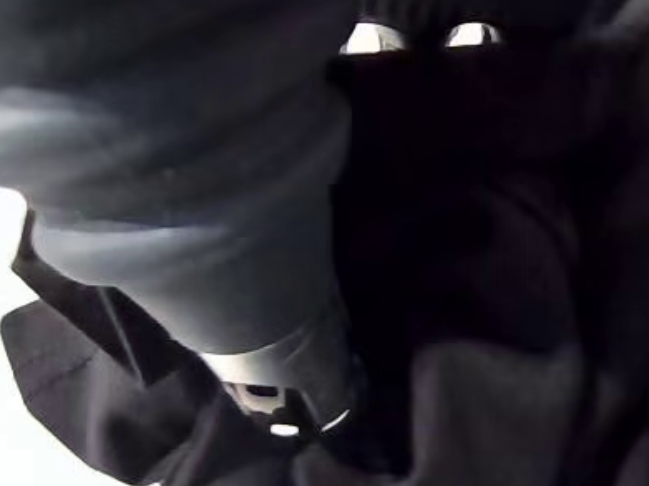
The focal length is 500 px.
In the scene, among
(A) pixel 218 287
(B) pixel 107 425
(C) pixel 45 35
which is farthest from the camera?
(B) pixel 107 425

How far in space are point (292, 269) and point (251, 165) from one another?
0.060ft

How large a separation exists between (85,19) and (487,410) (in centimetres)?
7.6

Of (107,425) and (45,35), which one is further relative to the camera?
(107,425)

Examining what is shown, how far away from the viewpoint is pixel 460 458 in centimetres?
7.7

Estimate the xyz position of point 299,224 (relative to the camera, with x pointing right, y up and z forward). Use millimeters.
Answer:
(-3, 2, 70)

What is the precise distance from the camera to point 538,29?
0.283 feet

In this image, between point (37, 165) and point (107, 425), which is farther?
point (107, 425)

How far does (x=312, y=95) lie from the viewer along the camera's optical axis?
2.54 inches

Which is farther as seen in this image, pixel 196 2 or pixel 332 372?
pixel 332 372

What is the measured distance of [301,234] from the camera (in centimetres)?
7.1

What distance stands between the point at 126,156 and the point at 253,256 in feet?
0.068

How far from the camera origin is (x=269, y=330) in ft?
0.246

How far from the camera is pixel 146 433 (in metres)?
0.137

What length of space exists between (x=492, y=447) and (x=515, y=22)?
0.228 feet

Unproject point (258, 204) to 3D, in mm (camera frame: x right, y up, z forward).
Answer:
(-8, 5, 63)

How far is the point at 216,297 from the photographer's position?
0.069 meters

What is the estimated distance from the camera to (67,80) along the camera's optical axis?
48 millimetres

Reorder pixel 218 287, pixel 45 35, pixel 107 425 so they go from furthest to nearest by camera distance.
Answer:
pixel 107 425 > pixel 218 287 > pixel 45 35

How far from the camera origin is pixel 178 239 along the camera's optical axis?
0.203 ft

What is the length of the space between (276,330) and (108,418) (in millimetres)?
91

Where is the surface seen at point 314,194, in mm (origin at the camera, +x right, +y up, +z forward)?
(-1, 6, 69)

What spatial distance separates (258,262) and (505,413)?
1.92 inches
